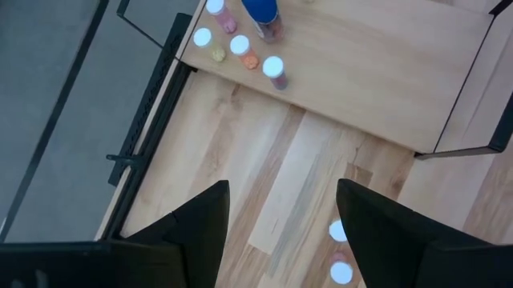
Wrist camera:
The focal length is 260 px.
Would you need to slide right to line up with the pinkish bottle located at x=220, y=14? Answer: No.
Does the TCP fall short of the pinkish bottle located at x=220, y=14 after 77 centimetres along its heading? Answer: No.
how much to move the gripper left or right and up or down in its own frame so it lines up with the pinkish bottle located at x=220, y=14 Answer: Left by 6.7 centimetres, up by 10.6 centimetres.
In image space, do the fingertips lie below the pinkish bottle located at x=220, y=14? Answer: Yes.
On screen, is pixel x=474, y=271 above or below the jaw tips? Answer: Below.
